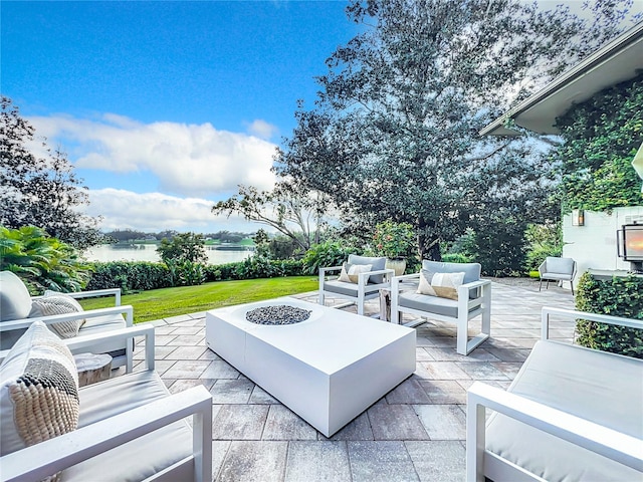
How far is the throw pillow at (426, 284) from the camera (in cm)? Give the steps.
Opposite edges: (426, 270), (426, 295)
Physical size ≈ 30.3 cm
Apparent size = 295 − 270 = 25 px
Focal length ≈ 290 px
Depth = focal length × physical size ÷ apparent size = 290 × 30.3 ÷ 25 = 351.5 cm
